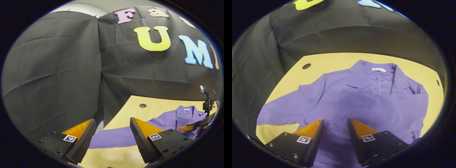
Using depth, how far is pixel (299,74) from the purple garment at (348,98), in inches? -> 11.4 inches.
Who is nearer to the camera, pixel (299,74) or the purple garment at (348,98)? -> The purple garment at (348,98).
How much is the distance from pixel (380,65) to pixel (337,88), in inches? -> 8.0 inches.
Is pixel (276,92) nearer the camera than pixel (278,50), or is it the reverse? -> Pixel (276,92).
Give me the depth of pixel (394,77). Report lengths in inches. -> 8.4 inches.
